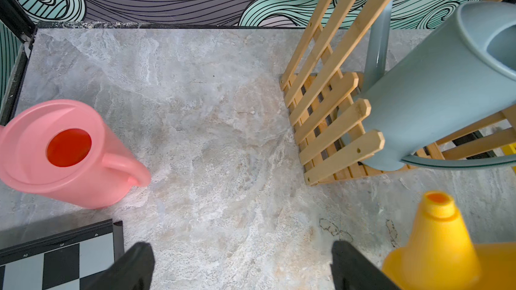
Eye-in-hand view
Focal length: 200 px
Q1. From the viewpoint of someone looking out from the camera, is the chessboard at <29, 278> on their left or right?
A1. left

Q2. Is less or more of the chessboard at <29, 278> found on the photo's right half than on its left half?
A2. less

